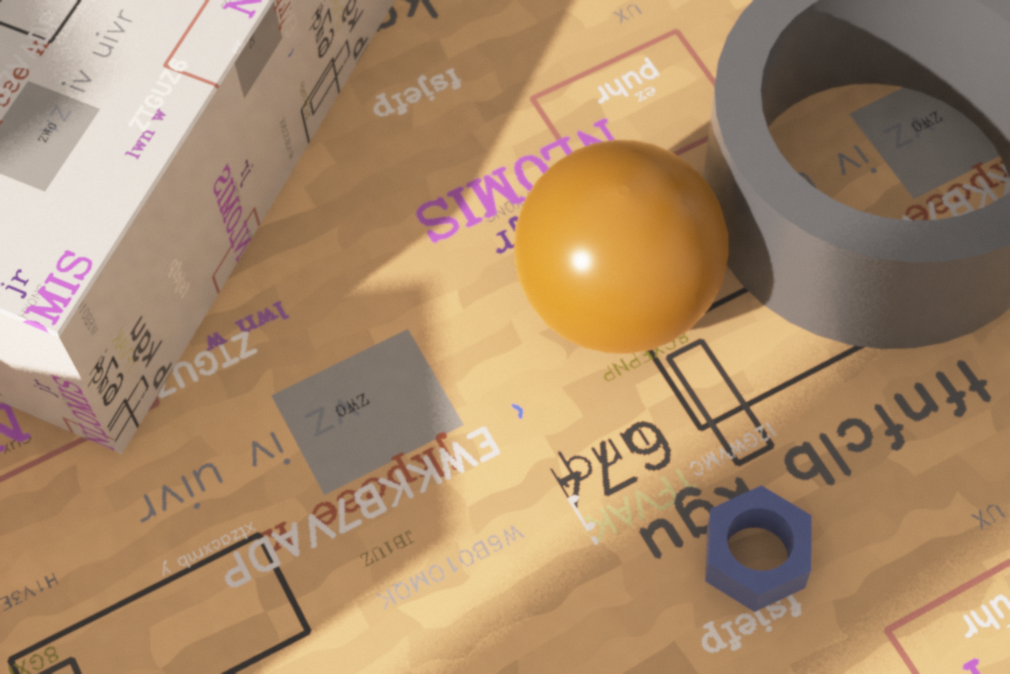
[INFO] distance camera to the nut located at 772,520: 18.5 inches
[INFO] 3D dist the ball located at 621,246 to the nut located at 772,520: 3.2 inches
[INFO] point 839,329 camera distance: 19.5 inches
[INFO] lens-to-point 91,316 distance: 17.5 inches
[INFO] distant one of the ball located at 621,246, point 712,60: point 712,60
